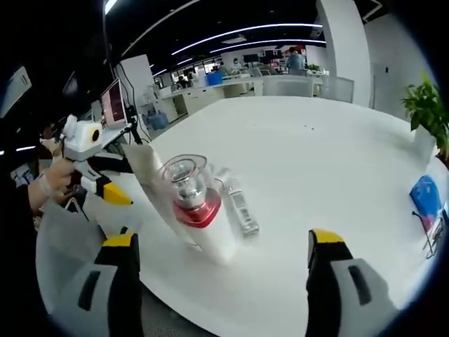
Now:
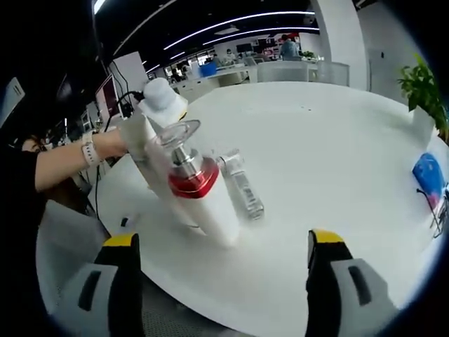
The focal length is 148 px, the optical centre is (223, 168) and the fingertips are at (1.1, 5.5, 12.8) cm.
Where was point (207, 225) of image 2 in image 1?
[206, 246]
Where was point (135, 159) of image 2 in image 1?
[139, 181]
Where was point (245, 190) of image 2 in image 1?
[242, 210]
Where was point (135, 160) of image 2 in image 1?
[140, 182]
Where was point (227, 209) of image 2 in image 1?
[226, 233]
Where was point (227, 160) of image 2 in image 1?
[225, 181]
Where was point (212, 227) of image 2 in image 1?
[211, 248]
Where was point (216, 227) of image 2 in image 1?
[215, 248]
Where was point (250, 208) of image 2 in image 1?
[245, 227]
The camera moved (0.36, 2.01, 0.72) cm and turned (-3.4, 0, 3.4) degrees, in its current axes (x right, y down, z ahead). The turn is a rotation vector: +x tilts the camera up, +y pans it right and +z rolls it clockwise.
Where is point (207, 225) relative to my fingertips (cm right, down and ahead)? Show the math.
Same point in image 1: (206, 246)
Lens distortion: too large to triangulate
Estimated depth ≈ 14.2 cm
Right of the camera ≈ -1.6 cm
Down from the camera ≈ 5.9 cm
From the fingertips = (right, down, depth) - fingertips = (-1.6, 5.9, 14.2) - (1.1, 5.5, 12.8) = (-2.7, 0.4, 1.4) cm
Between the fingers? maybe
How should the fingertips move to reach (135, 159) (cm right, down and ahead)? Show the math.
Same point in image 1: (139, 181)
Lens distortion: too large to triangulate
Estimated depth ≈ 13.3 cm
Right of the camera ≈ -9.1 cm
Down from the camera ≈ -0.9 cm
From the fingertips = (right, down, depth) - fingertips = (-9.1, -0.9, 13.3) - (1.1, 5.5, 12.8) = (-10.2, -6.4, 0.5) cm
Between the fingers? no
